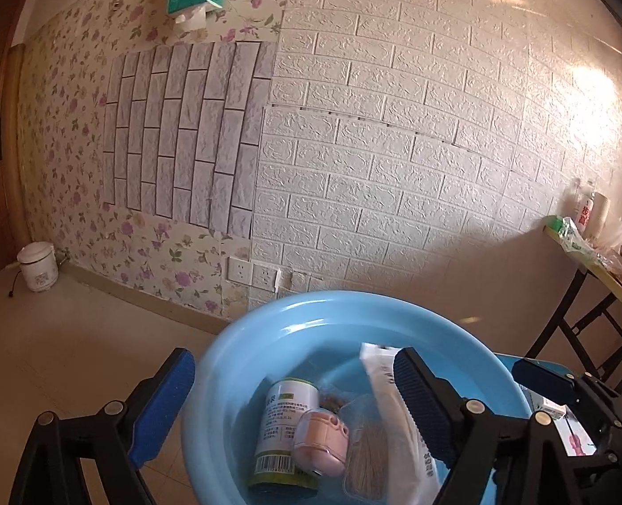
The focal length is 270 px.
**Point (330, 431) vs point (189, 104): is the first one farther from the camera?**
no

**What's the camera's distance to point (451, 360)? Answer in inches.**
8.7

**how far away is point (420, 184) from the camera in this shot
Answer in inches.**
26.4

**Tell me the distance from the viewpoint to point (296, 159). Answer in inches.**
27.6

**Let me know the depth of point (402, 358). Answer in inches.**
4.1

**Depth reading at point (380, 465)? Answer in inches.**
5.4

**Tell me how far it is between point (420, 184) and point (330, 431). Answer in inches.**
26.2

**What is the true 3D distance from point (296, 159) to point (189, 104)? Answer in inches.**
14.8

